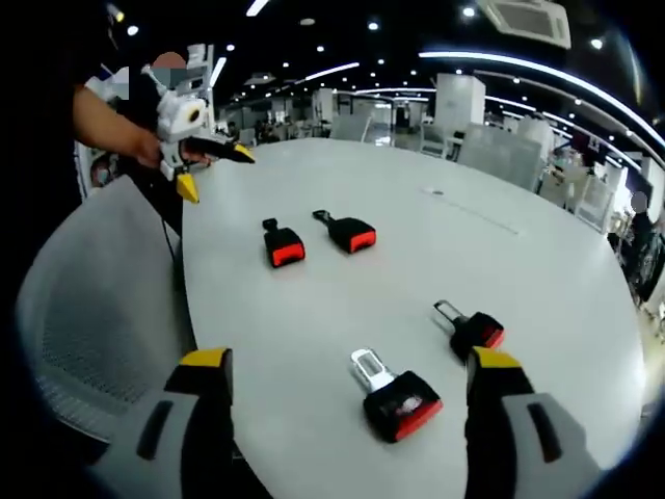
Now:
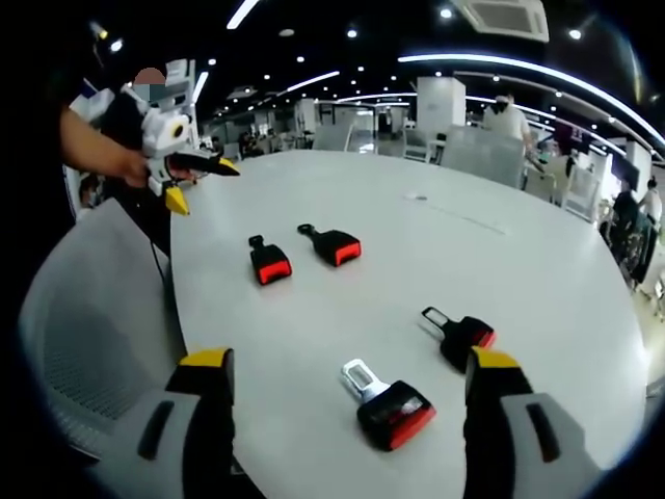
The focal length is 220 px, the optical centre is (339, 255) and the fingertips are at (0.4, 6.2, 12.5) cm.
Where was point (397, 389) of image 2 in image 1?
[405, 380]
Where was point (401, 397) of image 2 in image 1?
[409, 388]
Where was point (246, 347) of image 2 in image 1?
[255, 332]
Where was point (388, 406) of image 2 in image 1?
[395, 397]
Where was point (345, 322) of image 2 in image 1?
[357, 310]
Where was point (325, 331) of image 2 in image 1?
[337, 317]
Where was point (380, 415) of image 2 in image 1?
[387, 406]
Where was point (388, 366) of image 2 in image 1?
[398, 356]
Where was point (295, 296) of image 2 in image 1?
[308, 281]
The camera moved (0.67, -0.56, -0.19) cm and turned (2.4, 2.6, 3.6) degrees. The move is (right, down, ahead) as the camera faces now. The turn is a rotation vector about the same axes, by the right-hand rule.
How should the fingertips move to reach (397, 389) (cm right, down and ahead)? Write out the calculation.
In image 1: (405, 380)
Lens distortion: too large to triangulate
Depth ≈ 14.4 cm
Right of the camera ≈ 4.5 cm
Down from the camera ≈ 10.4 cm
Offset = (right, down, depth) − fingertips = (4.5, 10.4, 14.4) − (0.4, 6.2, 12.5) = (4.1, 4.2, 1.9) cm
Between the fingers? no
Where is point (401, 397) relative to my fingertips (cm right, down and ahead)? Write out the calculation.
In image 1: (409, 388)
Lens distortion: too large to triangulate
Depth ≈ 13.6 cm
Right of the camera ≈ 4.7 cm
Down from the camera ≈ 10.7 cm
Offset = (right, down, depth) − fingertips = (4.7, 10.7, 13.6) − (0.4, 6.2, 12.5) = (4.3, 4.5, 1.1) cm
Between the fingers? no
